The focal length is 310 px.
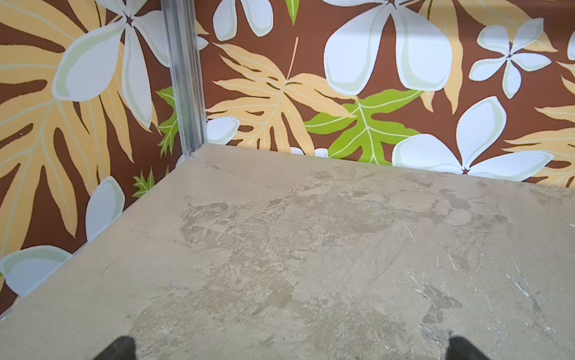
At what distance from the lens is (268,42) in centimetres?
49.9

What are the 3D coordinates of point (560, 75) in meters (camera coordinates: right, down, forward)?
(0.372, -0.133, 0.421)

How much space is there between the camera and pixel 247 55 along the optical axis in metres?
0.517

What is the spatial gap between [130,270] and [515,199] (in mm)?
472

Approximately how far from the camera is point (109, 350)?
0.085m

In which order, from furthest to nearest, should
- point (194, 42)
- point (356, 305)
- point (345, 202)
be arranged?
point (194, 42) → point (345, 202) → point (356, 305)

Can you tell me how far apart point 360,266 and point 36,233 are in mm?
335

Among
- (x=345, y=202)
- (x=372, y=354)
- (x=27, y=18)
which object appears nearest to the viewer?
(x=372, y=354)

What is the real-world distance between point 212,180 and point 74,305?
218 mm

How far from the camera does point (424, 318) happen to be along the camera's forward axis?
0.259 m

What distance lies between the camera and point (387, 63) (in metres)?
0.469

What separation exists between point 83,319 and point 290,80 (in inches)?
15.98

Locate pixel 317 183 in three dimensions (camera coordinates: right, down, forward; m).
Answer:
(0.044, 0.004, 0.446)

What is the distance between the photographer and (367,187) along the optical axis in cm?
43.7

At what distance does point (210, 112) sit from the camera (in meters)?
0.580

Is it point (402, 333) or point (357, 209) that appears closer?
point (402, 333)

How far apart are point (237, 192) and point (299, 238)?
0.121 metres

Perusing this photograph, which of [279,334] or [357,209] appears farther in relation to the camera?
[357,209]

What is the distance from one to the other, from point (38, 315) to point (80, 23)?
0.282 metres

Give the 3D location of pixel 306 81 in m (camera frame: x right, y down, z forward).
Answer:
(0.032, -0.150, 0.511)

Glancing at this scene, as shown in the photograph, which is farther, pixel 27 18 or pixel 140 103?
pixel 140 103

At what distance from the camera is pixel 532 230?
35.8 cm

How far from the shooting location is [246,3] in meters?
0.483
